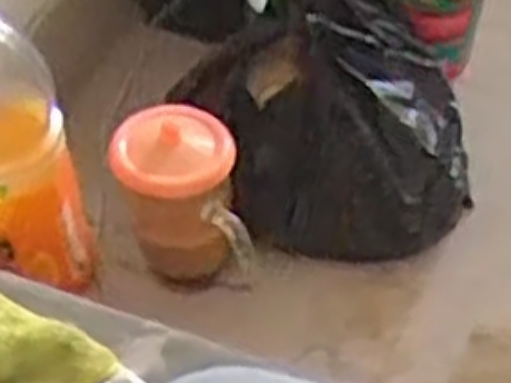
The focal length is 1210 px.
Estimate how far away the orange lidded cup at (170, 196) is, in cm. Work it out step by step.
Edges: (148, 107), (215, 280)
True size ~ 12.6 cm
Size in pixels = sqrt((215 - 148)**2 + (280 - 107)**2) = 186 px
Depth = focal length * true size / size in pixels = 1210 * 12.6 / 186 = 82.0 cm
